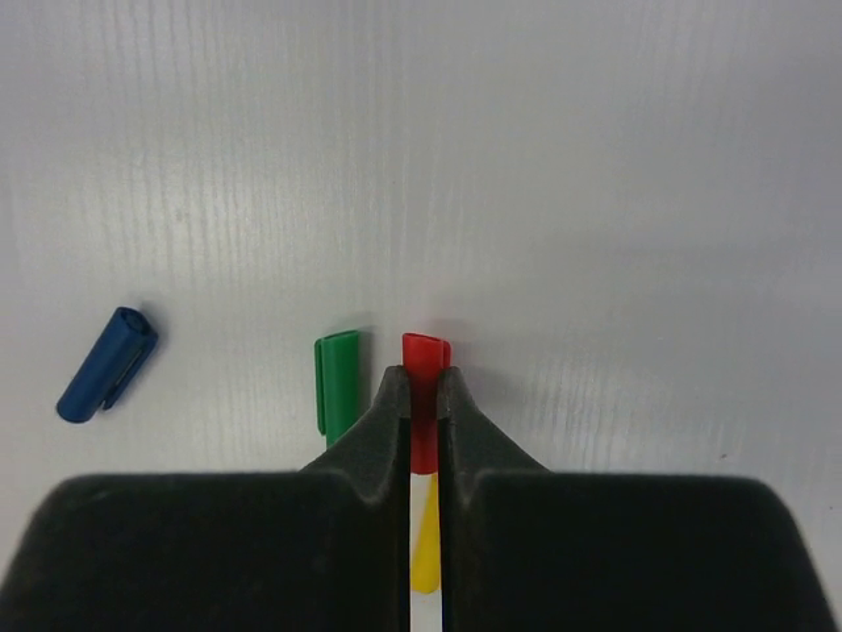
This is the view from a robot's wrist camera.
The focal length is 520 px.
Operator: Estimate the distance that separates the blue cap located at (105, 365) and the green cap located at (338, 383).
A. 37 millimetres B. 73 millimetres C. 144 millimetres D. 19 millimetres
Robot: B
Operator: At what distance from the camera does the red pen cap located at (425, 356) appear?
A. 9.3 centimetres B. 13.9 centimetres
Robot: B
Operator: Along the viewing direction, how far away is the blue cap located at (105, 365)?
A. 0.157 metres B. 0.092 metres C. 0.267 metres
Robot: A
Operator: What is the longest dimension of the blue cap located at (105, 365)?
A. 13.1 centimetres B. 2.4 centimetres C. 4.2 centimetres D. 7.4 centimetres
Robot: C
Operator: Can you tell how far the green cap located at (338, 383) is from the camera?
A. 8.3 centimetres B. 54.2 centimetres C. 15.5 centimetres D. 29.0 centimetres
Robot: C
